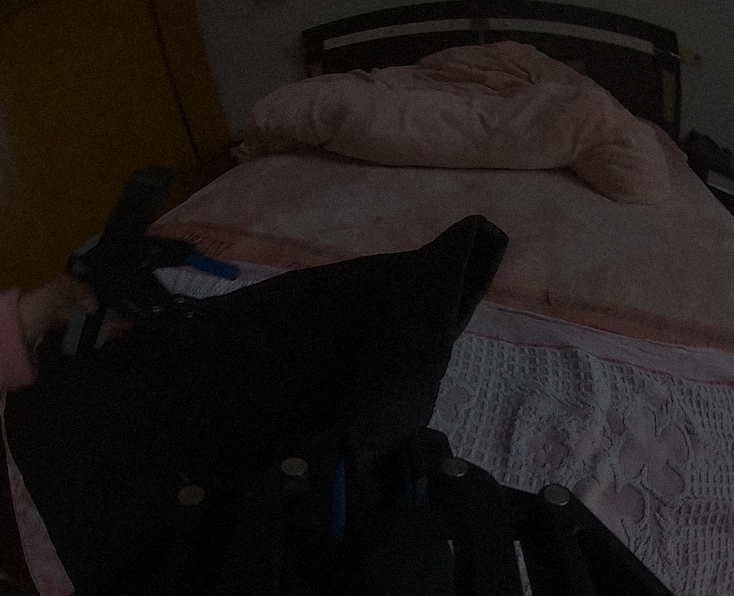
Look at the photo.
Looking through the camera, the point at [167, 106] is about 1.659 metres away.
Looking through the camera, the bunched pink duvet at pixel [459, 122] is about 0.639 metres away.
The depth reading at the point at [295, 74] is 1.703 metres.
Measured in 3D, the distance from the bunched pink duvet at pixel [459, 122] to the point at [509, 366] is 0.568 metres.
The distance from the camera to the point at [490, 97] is 0.700 metres.
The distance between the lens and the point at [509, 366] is 0.290 metres.
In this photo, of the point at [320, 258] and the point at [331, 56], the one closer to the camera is the point at [320, 258].
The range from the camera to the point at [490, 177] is 0.640 metres.
